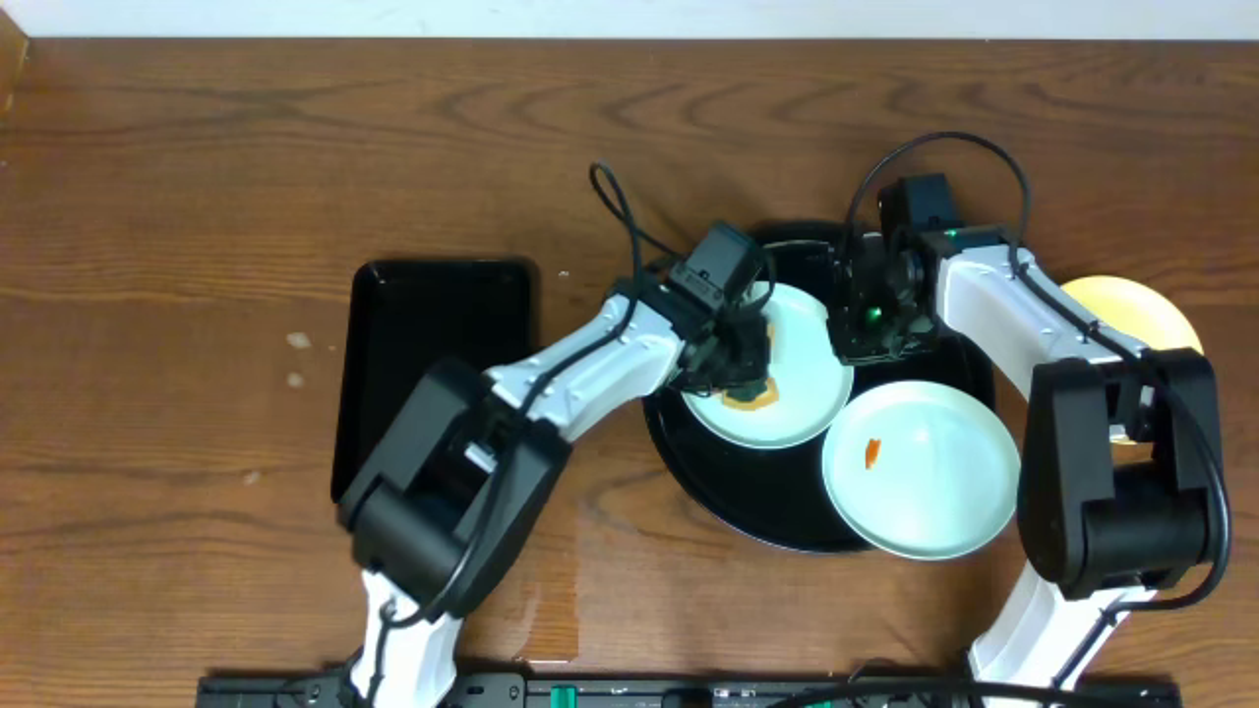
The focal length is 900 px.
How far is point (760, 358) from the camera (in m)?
0.809
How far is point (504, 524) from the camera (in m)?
0.479
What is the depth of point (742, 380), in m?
0.814
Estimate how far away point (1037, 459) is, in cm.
51.2
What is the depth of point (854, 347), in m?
0.843
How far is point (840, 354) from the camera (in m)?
0.842
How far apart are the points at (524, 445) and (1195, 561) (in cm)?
37.7
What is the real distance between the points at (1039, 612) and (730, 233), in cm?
34.6
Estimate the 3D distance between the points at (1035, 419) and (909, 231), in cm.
27.8
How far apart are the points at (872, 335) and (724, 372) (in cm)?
14.6
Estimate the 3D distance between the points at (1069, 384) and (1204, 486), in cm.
9.3
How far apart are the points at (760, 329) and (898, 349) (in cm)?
13.7
